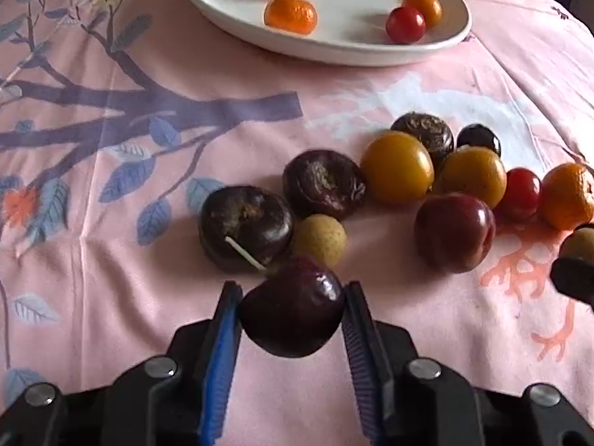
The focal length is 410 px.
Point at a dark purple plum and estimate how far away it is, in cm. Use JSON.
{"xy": [292, 315], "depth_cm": 10.7}
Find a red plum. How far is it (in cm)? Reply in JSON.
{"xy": [453, 231], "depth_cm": 16.6}
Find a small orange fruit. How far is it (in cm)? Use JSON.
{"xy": [424, 6], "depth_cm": 30.3}
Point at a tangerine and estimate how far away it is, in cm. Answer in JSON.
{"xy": [569, 196], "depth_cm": 19.1}
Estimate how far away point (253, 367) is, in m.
0.153
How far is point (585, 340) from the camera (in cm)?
16.5
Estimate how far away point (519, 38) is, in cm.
36.2
